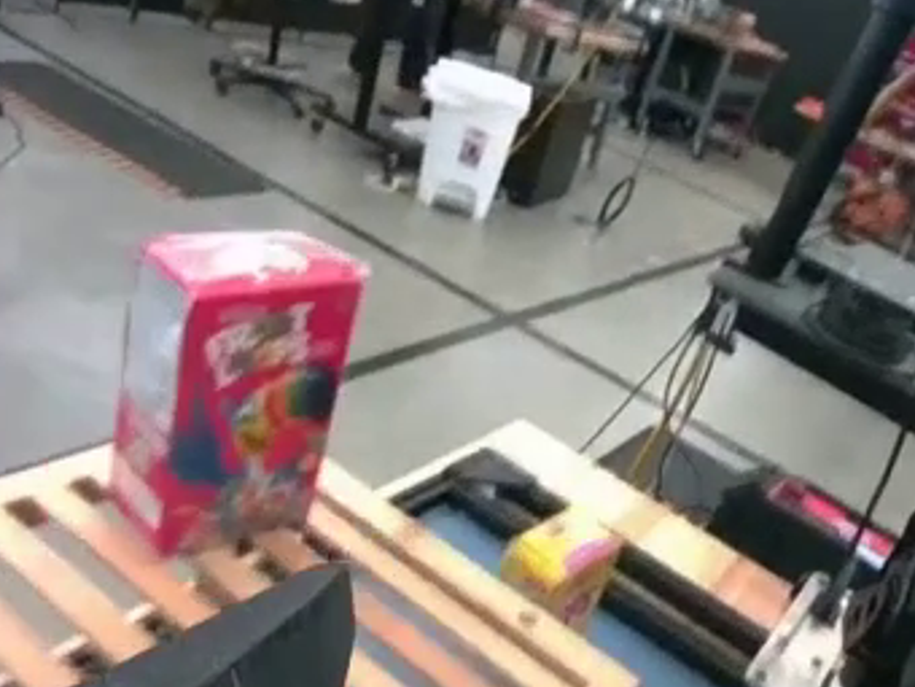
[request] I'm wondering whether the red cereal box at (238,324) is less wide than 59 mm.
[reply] no
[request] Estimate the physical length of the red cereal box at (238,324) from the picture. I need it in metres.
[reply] 0.129 m
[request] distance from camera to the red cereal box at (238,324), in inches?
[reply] 12.1 in
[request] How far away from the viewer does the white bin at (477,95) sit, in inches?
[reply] 148.7 in
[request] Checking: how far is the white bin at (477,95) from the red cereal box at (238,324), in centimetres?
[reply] 378.8 cm
